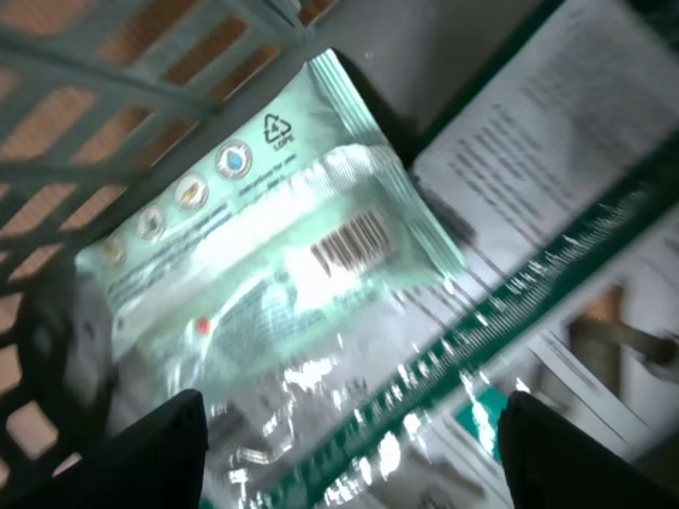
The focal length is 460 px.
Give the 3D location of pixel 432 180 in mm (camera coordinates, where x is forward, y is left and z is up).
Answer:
(159, -32, 26)

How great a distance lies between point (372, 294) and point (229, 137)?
0.242ft

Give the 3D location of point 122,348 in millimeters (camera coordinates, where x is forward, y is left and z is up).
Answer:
(181, 85, -37)

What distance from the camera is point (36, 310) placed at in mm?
196

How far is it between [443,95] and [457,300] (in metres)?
0.07

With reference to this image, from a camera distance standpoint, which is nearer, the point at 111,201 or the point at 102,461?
the point at 102,461

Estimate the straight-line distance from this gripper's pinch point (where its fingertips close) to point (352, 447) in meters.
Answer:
0.10

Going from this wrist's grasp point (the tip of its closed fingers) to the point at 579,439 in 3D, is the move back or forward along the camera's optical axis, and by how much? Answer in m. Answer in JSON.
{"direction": "back", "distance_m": 0.025}

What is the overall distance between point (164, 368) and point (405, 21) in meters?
0.15

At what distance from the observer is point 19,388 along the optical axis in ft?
0.62

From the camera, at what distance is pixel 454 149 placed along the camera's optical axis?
15.6 cm

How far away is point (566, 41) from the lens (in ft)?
0.47

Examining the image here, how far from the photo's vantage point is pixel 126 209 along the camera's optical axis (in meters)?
0.17

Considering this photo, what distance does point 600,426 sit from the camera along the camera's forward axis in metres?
0.16

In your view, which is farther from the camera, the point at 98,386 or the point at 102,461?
the point at 98,386

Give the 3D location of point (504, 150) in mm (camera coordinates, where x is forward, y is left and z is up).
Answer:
(153, -55, 35)

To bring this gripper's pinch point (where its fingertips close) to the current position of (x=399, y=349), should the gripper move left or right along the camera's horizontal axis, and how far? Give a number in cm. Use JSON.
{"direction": "right", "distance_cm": 2.1}

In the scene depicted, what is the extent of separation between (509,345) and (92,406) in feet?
0.59

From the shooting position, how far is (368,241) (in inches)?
6.07

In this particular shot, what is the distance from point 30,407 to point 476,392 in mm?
181

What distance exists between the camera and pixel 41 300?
0.20 meters

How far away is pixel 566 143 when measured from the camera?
0.15 metres

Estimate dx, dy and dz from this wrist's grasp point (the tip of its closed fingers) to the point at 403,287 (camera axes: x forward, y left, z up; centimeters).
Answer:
(6.8, -2.2, 2.2)

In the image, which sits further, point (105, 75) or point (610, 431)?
point (610, 431)

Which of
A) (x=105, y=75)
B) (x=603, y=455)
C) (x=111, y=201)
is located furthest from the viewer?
(x=111, y=201)

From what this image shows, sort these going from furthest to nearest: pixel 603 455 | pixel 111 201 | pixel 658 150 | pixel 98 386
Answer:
pixel 98 386
pixel 111 201
pixel 658 150
pixel 603 455

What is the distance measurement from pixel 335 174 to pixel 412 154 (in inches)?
1.12
